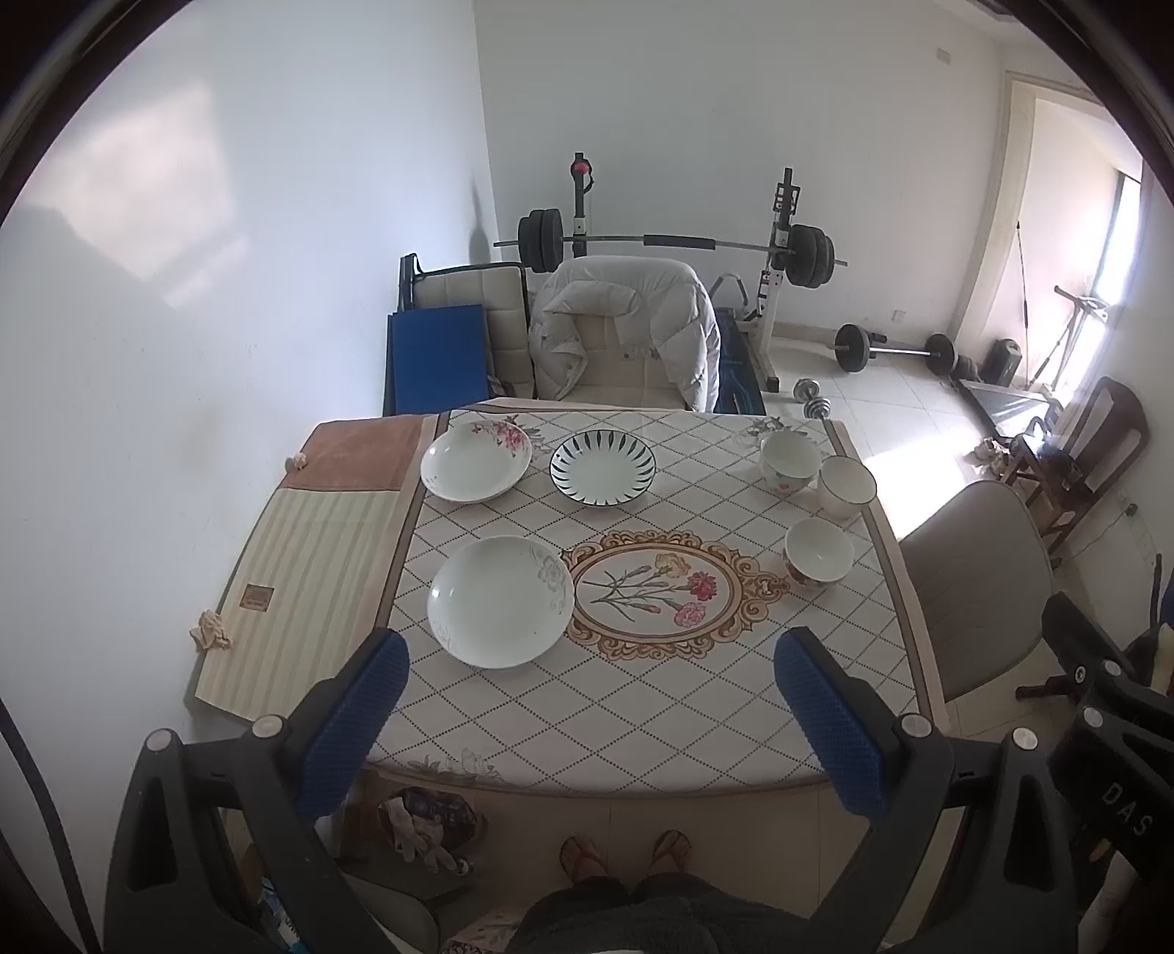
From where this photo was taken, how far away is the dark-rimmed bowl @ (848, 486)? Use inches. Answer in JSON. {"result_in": 27.3}
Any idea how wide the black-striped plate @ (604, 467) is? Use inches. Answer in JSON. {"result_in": 7.3}
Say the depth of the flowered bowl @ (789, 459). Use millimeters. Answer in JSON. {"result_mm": 746}
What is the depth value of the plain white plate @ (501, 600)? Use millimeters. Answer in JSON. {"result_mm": 632}
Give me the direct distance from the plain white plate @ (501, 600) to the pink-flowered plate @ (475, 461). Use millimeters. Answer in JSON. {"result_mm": 302}
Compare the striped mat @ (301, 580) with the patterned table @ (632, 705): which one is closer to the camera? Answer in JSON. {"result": "patterned table"}
